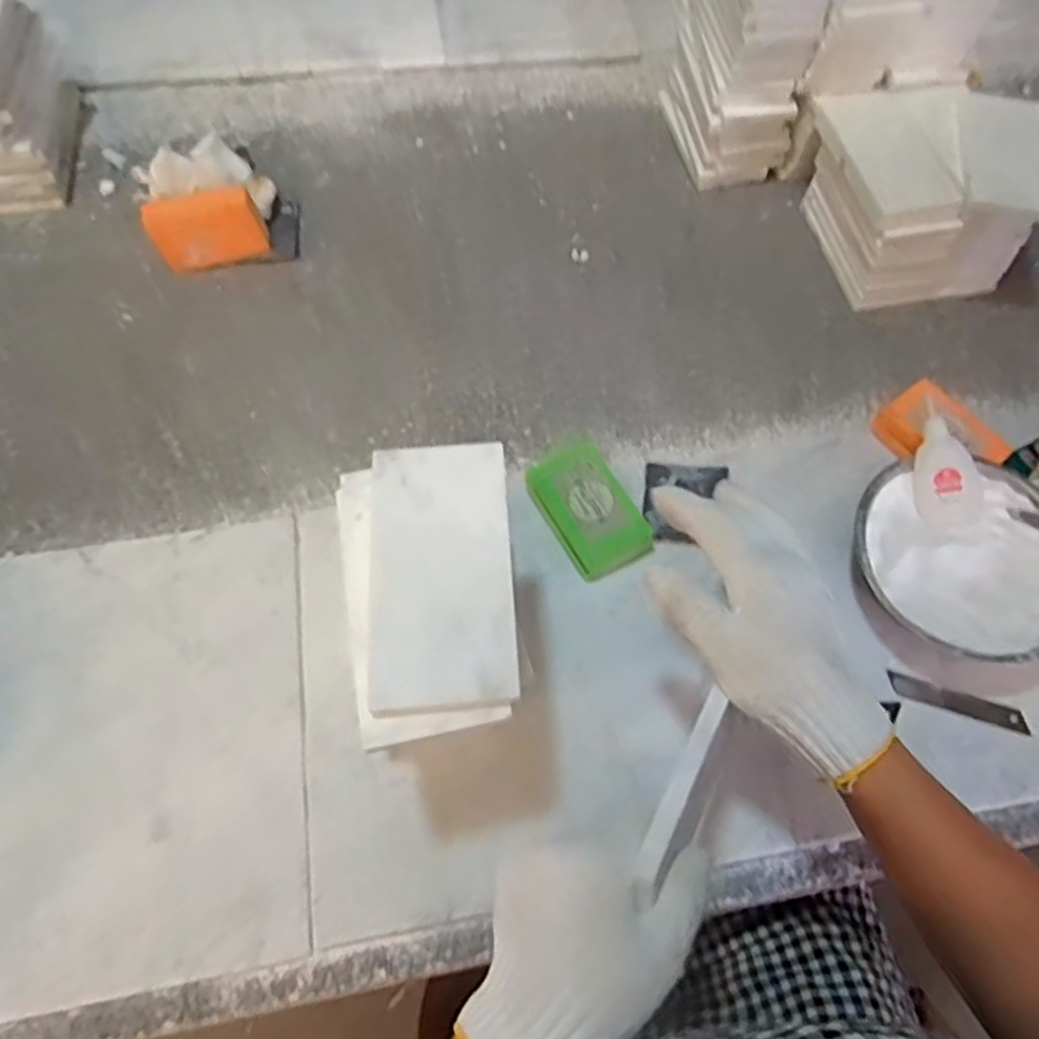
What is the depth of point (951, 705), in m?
0.537
